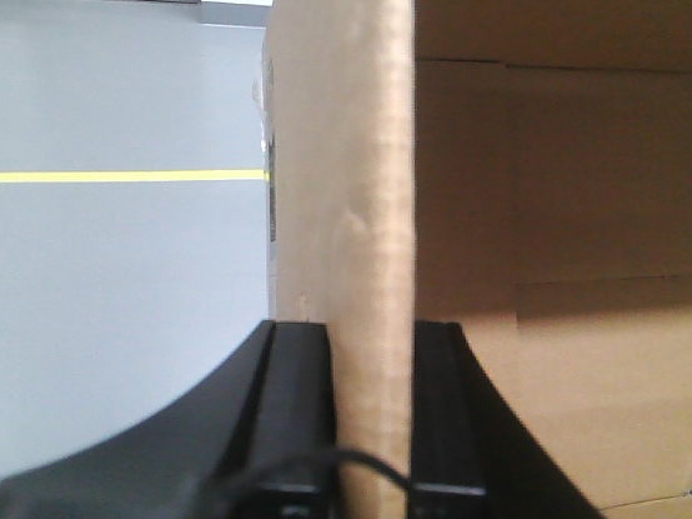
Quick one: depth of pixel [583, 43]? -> 31.1 cm
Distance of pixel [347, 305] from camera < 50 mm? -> no
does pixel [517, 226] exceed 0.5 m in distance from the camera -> no
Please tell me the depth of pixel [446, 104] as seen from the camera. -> 34.0 cm
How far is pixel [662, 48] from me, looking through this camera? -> 32.7 cm
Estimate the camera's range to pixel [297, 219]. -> 14.8 cm
